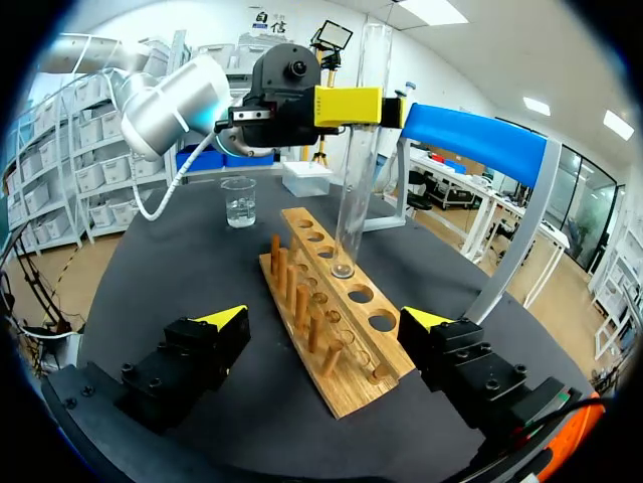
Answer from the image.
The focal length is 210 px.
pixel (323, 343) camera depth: 196mm
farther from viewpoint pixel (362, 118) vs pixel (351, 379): pixel (351, 379)
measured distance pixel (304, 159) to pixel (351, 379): 1790mm
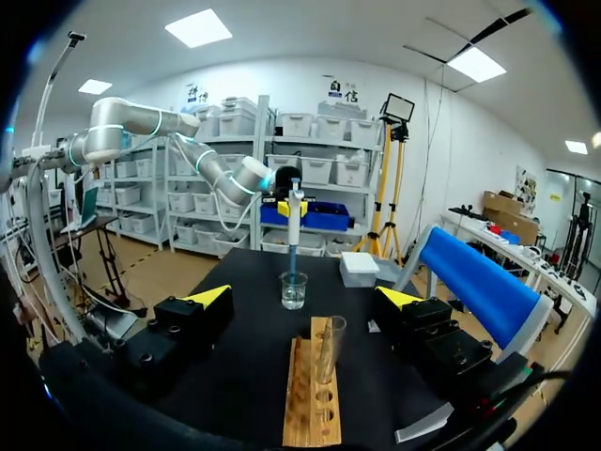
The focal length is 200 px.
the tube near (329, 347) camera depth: 174mm
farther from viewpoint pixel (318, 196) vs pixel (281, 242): pixel (318, 196)
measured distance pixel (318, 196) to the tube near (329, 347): 2269mm
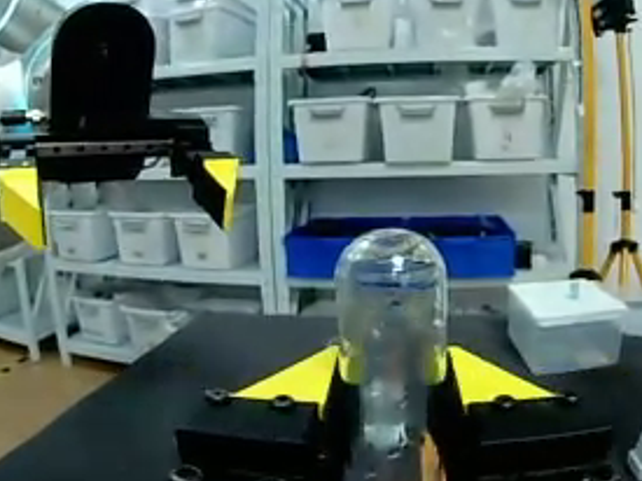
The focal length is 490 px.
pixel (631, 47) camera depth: 1942mm
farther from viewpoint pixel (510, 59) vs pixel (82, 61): pixel (510, 59)
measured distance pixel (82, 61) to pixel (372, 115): 1570mm
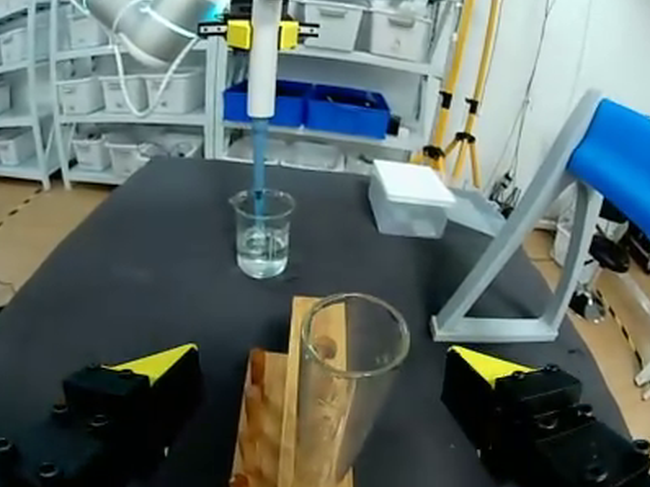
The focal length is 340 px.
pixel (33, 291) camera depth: 292mm
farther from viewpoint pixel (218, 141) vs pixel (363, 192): pixel (218, 141)
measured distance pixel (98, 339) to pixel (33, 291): 128mm
